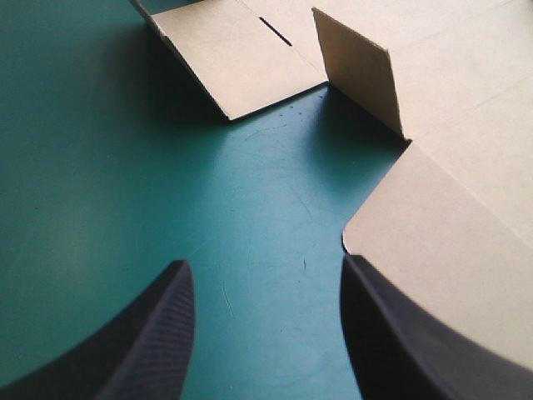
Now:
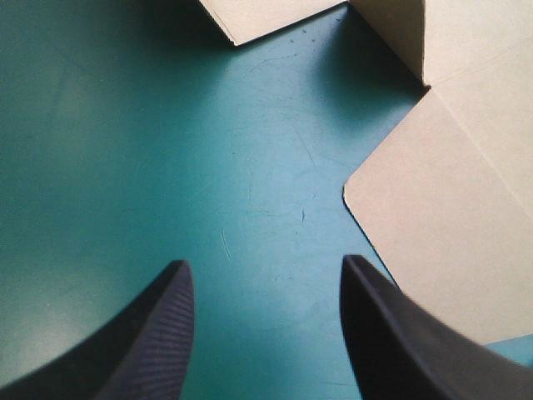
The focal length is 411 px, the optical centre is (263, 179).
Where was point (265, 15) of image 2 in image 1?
[255, 96]
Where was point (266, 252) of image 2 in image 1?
[270, 302]
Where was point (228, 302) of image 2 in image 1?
[232, 358]
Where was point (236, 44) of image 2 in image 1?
[230, 119]
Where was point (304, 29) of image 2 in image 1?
[291, 105]
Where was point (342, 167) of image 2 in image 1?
[338, 216]
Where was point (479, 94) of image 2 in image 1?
[458, 144]
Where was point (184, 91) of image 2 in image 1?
[184, 160]
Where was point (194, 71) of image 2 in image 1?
[193, 144]
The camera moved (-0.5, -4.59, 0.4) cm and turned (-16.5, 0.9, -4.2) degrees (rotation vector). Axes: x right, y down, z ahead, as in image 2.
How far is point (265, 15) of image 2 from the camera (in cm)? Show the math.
Match in image 1: (255, 96)
Lens distortion: small
With the camera's turn undone = (255, 96) rotated by (16.5, -0.9, 4.2) degrees = (259, -39)
Disparity in y = -39 - 15 = -54 px
Pixels from centre = -39 - 179 = -218 px
Depth = (focal length * move down - pixels from centre * move ahead) / disparity = (411 * (-4.59) - (-218) * 0.4) / (-54) = (-1886.49 - (-87.2)) / (-54) = -1799.29 / (-54) = 33.3 cm
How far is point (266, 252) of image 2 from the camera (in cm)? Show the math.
Match in image 1: (270, 302)
Lens distortion: small
With the camera's turn undone = (270, 302) rotated by (16.5, -0.9, 4.2) degrees = (259, 180)
Disparity in y = 180 - 252 = -72 px
Pixels from centre = 180 - 179 = 1 px
Depth = (focal length * move down - pixels from centre * move ahead) / disparity = (411 * (-4.59) - 1 * 0.4) / (-72) = (-1886.49 - 0.4) / (-72) = -1886.89 / (-72) = 26.2 cm
